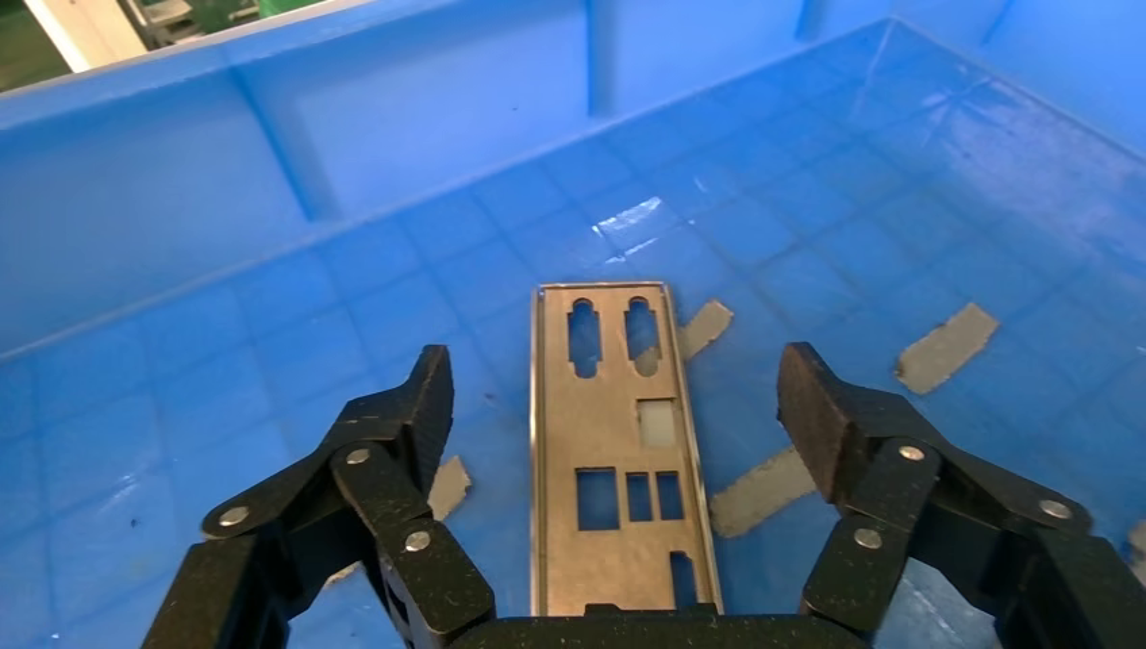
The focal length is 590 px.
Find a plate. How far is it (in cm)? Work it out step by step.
Location: (615, 407)
Edge pixels: (530, 451), (696, 443)
Size in the image = √((696 − 530)² + (451 − 443)²) = 166 px
Physical size ≈ 6.2 cm
Depth = focal length × physical size / size in the image = 590 × 6.2 / 166 = 22.0 cm
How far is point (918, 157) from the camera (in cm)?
32.3
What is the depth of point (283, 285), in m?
0.277
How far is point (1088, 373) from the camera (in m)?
0.241
